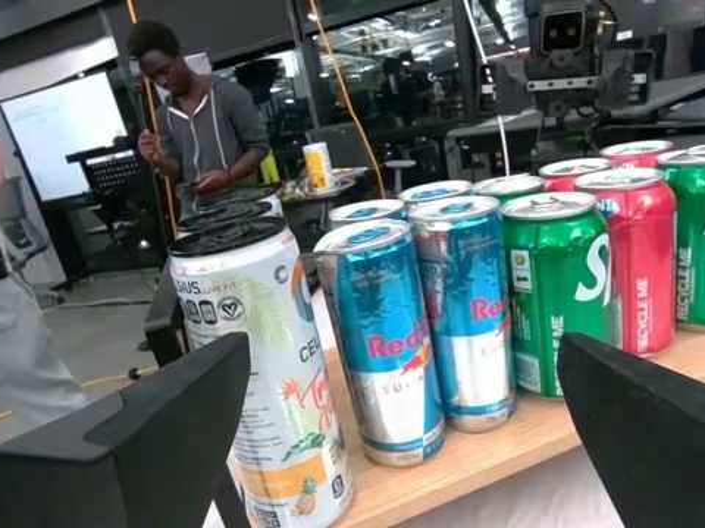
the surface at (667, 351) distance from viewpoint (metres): 0.320
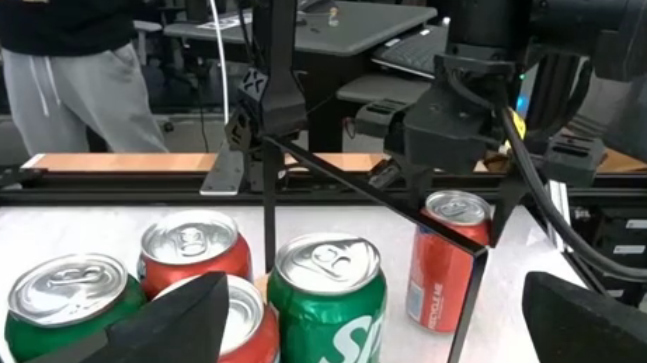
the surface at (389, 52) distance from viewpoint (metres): 0.979
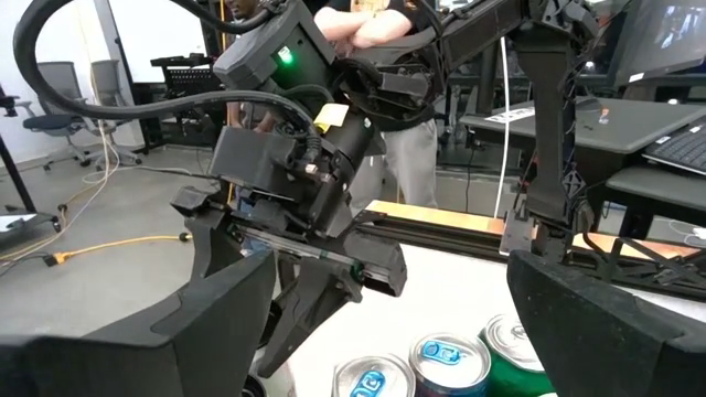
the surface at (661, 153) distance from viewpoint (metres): 0.825
